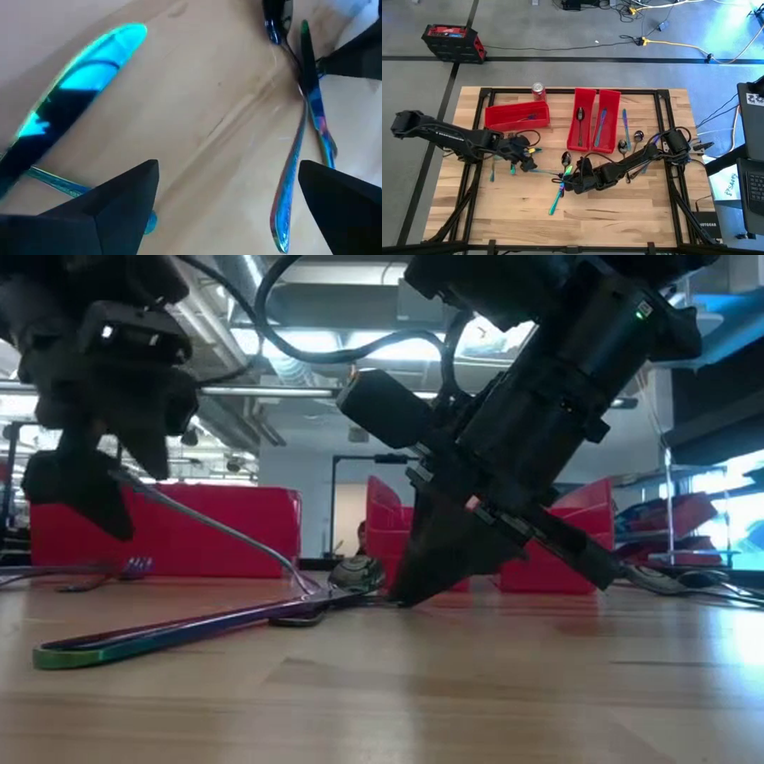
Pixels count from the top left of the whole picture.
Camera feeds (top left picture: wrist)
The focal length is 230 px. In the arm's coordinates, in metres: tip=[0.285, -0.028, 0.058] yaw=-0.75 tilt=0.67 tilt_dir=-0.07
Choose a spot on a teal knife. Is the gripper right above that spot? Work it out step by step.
Teal knife: at (81, 85)
Spot straight below the gripper: (171, 160)
Offset right in the image ≈ -0.059 m
Offset up in the image ≈ 0.044 m
Image right, in the arm's axes = (cos(yaw), sin(yaw)) = (cos(-0.75), sin(-0.75)) = (0.732, -0.682)
Image up, in the arm's axes = (-sin(yaw), cos(yaw)) = (0.682, 0.732)
Move = offset right · image right + offset up · image up = -0.059 · (0.732, -0.682) + 0.044 · (0.682, 0.732) = (-0.013, 0.072) m
New position = tip + move = (0.285, -0.028) + (-0.013, 0.072) = (0.272, 0.044) m
Length of the move = √((-0.013)² + 0.072²) = 0.073 m
Lined up (within 0.02 m)? 0.073 ≥ 0.02, so no
